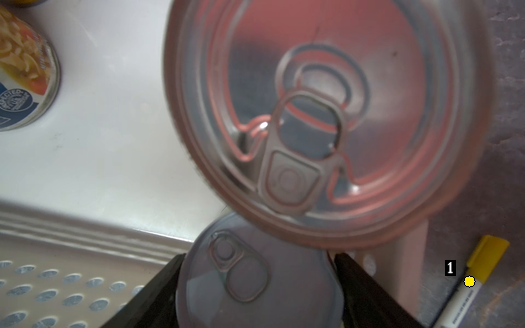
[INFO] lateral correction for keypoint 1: right
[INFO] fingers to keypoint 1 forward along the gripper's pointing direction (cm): 4
